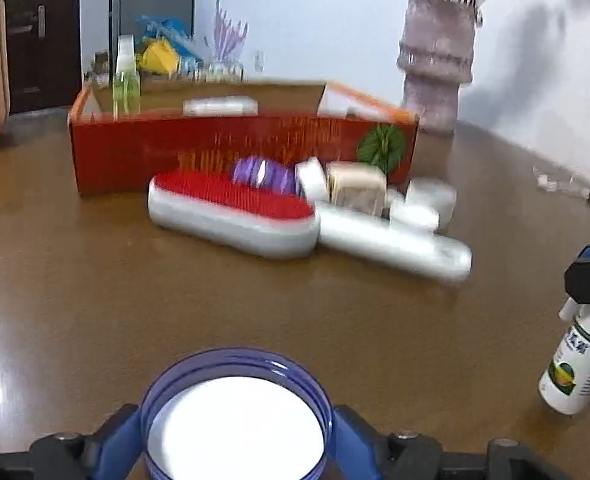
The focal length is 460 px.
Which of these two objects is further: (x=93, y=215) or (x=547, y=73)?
(x=547, y=73)

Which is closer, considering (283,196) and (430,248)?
(430,248)

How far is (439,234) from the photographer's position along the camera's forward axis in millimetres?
376

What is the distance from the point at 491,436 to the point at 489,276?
160 mm

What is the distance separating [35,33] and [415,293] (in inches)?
191.61

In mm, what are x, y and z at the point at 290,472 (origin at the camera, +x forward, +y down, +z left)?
(125, 69, 0)

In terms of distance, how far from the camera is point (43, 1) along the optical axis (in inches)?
144.12

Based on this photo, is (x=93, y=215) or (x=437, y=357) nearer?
(x=437, y=357)

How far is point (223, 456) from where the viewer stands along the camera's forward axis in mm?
128

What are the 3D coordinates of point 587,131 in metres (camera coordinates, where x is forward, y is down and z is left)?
(0.689, -0.209, -0.527)

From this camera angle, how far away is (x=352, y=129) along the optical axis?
0.424m

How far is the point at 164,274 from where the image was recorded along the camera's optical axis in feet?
0.902

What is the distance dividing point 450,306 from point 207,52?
8.881ft

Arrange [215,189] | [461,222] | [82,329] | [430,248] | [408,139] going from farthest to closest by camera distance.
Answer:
[408,139] > [461,222] > [215,189] > [430,248] > [82,329]

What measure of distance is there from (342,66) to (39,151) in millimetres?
1136

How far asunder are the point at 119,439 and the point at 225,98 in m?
0.538

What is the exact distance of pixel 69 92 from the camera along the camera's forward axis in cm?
419.3

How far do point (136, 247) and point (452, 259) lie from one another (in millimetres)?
213

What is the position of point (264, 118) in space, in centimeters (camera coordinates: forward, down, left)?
(39.1, -10.6, 2.4)

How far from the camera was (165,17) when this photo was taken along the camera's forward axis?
279.9cm

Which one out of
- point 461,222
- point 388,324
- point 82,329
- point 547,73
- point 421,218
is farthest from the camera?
point 547,73

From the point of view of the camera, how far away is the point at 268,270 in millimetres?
292

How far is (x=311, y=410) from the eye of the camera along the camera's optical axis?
0.144 m
